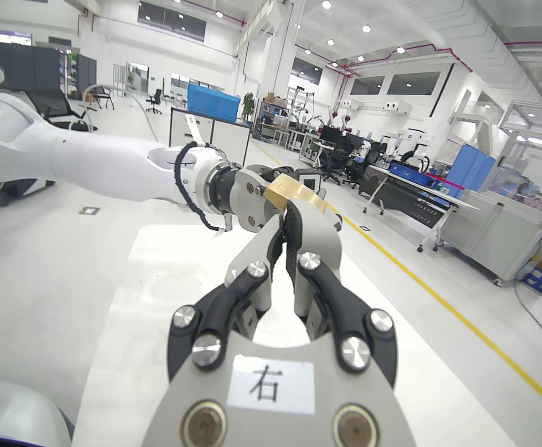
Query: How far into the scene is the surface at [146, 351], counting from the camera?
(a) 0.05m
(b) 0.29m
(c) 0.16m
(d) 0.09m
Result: (b)
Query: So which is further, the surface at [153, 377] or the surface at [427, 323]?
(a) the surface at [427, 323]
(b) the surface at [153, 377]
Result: (a)
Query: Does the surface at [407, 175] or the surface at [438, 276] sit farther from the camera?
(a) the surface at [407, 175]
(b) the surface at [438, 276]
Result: (a)
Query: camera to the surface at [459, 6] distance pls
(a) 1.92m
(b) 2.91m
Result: (b)
